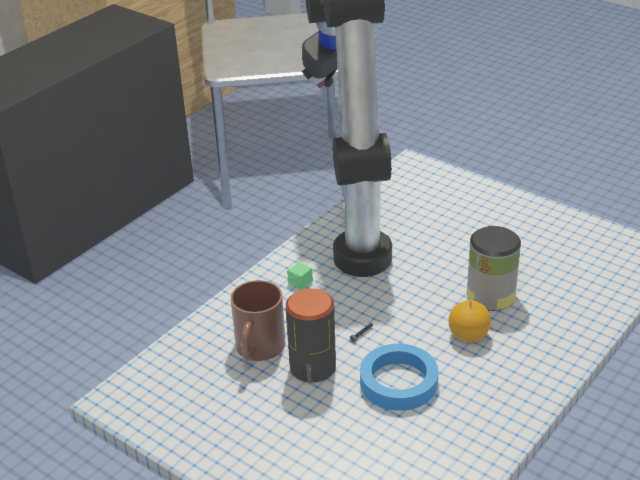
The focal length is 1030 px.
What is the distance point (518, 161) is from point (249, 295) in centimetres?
210.6

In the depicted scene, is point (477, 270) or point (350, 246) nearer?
point (477, 270)

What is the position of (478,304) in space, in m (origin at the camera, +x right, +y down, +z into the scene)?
(0.227, 0.092, 1.482)

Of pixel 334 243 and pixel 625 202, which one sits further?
pixel 625 202

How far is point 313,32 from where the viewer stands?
3.22m

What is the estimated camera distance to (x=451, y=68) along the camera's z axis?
3.99 m

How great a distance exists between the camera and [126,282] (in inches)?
117.19

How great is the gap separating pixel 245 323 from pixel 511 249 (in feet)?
1.30

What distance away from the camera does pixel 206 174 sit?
3.43 meters

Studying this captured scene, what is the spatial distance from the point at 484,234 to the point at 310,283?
285mm

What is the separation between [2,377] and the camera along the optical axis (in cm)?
267.3

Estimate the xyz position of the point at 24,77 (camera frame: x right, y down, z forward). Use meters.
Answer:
(-0.803, -0.442, 2.809)

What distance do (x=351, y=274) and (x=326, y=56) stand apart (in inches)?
14.30

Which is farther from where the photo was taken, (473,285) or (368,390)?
(473,285)

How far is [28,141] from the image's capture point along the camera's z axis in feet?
9.10

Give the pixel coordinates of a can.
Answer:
(311, 335)

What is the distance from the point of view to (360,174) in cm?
152.4

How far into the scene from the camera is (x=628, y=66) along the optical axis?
3.95 m
